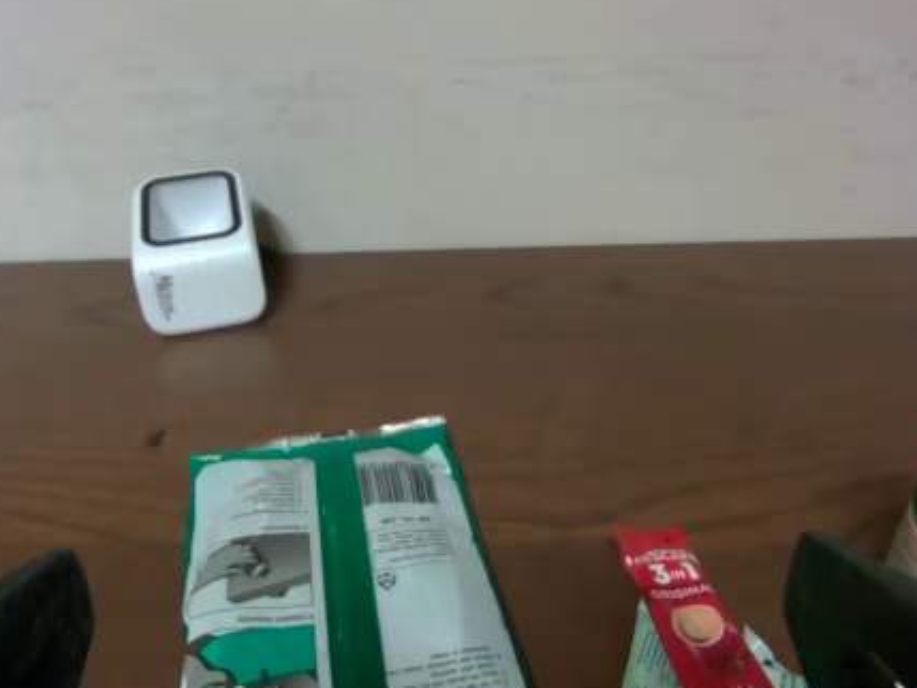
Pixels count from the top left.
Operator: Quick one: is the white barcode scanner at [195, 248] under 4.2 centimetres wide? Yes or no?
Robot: No
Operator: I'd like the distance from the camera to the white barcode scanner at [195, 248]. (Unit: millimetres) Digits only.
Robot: 487
